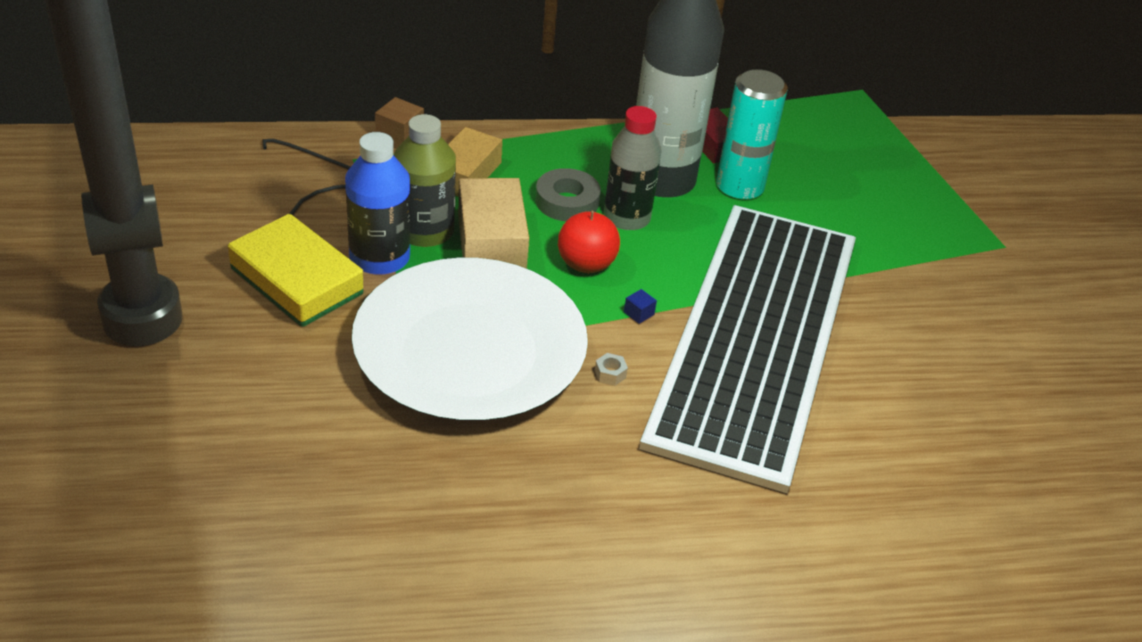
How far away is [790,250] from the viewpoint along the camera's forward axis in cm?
128.7

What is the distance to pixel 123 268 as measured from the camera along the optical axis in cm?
109.1

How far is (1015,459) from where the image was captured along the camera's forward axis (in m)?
1.123

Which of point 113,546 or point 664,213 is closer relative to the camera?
point 113,546

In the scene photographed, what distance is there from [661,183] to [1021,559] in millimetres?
534

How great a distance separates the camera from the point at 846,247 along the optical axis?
1.302m

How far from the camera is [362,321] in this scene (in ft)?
3.784

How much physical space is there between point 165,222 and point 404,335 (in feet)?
0.955

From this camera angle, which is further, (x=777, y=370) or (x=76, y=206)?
(x=76, y=206)

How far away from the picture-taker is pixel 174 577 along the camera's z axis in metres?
0.963

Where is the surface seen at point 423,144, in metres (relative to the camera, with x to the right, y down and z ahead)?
(-0.140, -0.167, 1.207)

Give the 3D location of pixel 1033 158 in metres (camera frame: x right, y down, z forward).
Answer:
(0.536, -0.189, 1.477)

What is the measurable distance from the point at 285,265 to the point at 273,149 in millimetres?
232

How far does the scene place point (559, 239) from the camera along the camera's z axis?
1242 millimetres

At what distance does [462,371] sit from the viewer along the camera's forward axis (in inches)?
44.95

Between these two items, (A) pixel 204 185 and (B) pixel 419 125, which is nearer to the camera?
(B) pixel 419 125

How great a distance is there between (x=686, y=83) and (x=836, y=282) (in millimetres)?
247
